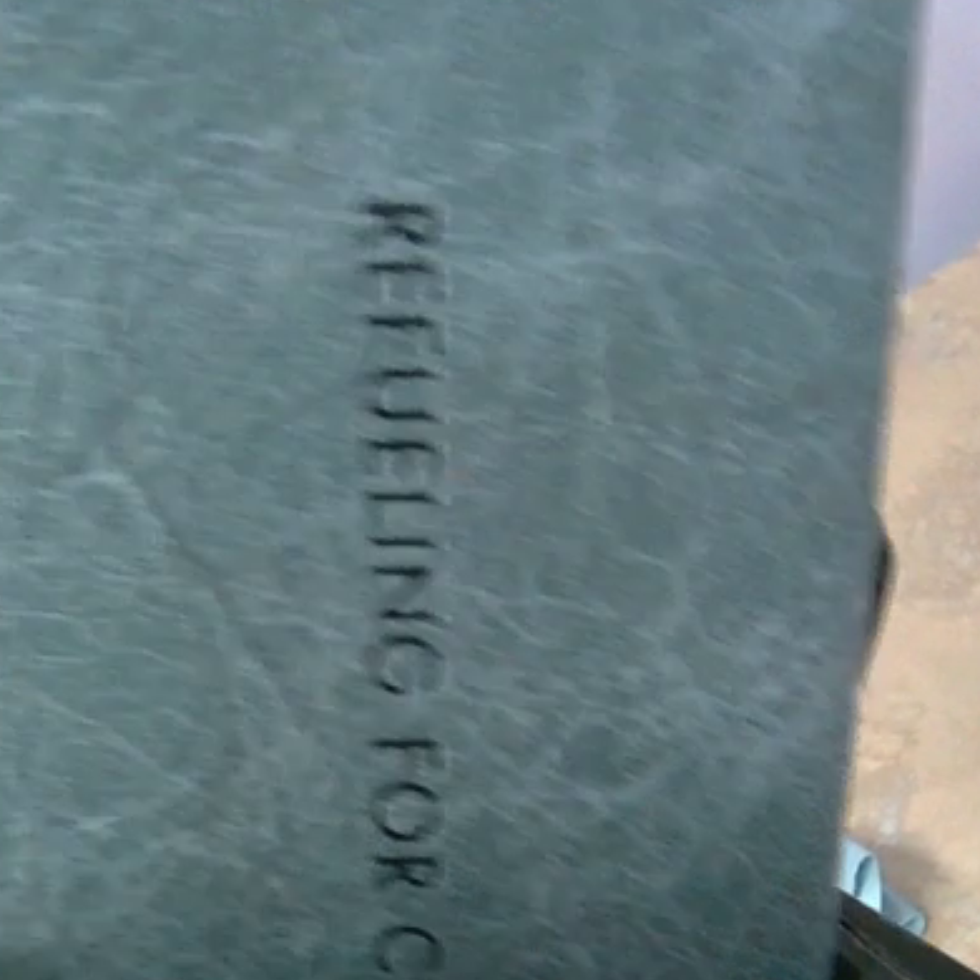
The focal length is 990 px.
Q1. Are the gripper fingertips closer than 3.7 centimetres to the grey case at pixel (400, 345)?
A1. No.

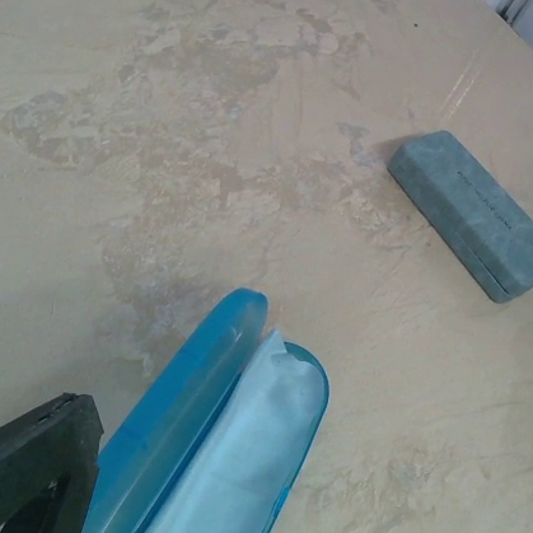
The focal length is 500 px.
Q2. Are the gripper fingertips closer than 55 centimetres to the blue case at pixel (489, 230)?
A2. Yes.

